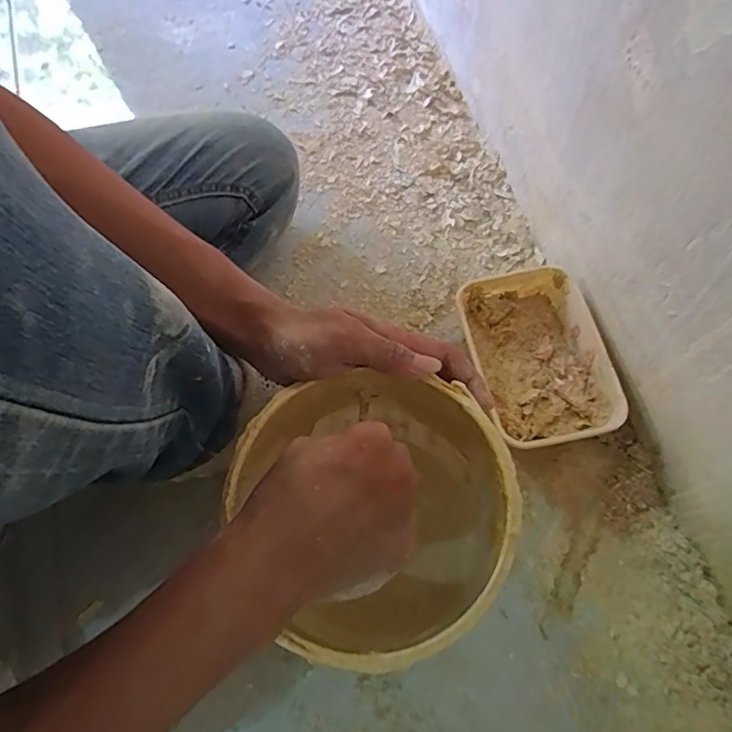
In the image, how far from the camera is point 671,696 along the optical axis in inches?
17.25

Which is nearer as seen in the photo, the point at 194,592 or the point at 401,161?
the point at 194,592

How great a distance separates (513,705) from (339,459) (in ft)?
1.013

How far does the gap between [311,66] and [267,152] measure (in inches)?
12.90

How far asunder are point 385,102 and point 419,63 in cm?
7.9

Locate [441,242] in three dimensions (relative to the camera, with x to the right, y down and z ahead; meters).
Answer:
(0.087, -0.142, 0.624)

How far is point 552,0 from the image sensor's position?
18.23 inches

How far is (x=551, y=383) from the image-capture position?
52.9 centimetres

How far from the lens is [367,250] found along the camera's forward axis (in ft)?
2.057

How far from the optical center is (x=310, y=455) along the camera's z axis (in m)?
0.294

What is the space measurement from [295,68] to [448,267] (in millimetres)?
384

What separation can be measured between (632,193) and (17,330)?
1.410 ft

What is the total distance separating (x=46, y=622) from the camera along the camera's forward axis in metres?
0.494

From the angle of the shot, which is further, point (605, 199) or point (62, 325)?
point (605, 199)

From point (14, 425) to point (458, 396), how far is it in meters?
0.258

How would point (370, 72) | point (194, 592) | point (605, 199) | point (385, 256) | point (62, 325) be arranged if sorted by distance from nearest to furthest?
point (62, 325) < point (194, 592) < point (605, 199) < point (385, 256) < point (370, 72)

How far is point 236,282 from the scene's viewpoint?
366 millimetres

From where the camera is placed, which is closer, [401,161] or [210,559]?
[210,559]

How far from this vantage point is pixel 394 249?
625 mm

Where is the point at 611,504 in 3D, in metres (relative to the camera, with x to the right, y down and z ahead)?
(0.224, 0.126, 0.496)

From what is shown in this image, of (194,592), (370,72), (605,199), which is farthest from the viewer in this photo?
(370,72)

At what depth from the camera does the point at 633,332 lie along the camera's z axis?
474 mm

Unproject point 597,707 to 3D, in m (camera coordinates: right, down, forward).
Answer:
(0.187, 0.275, 0.438)
